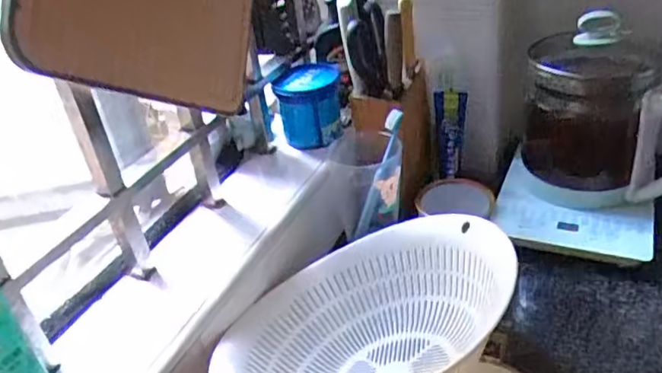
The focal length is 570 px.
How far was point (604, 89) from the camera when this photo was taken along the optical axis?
2.149 feet

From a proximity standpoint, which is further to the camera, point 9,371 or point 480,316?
point 480,316

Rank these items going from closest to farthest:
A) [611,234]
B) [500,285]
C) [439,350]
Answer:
[500,285] < [439,350] < [611,234]

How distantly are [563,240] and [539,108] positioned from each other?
160mm

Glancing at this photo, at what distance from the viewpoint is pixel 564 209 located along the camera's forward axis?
0.714 m

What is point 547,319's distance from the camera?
61.0cm

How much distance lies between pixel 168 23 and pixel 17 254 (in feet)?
1.145

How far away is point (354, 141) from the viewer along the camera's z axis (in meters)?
0.721

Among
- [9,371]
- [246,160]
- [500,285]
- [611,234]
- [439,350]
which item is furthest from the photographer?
[246,160]

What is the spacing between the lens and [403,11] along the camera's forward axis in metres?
0.615

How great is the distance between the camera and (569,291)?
2.087ft

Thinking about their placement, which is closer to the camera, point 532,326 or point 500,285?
point 500,285

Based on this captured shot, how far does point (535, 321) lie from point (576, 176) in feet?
0.969

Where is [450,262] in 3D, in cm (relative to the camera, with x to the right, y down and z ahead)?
(12.1, 7.7, 57.8)

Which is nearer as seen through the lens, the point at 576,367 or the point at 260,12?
the point at 576,367

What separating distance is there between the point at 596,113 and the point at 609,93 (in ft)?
0.122

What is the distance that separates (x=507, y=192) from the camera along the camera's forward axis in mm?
782

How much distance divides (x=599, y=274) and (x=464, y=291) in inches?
7.49

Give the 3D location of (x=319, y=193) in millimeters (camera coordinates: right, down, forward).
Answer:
(-13, 8, 665)

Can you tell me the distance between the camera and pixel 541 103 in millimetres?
677

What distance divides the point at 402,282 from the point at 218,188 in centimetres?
24.1

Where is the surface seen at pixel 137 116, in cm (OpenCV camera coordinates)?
(-22.0, -7.9, 65.0)

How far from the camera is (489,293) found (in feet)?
1.709
